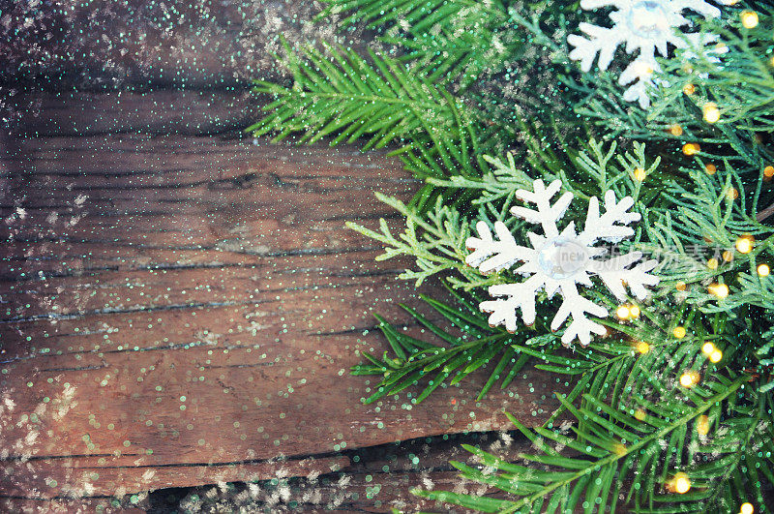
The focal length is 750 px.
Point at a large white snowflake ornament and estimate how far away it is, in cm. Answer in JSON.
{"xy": [560, 261], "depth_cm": 20.8}
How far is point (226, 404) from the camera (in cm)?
24.4
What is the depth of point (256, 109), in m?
0.251
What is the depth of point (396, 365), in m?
0.232
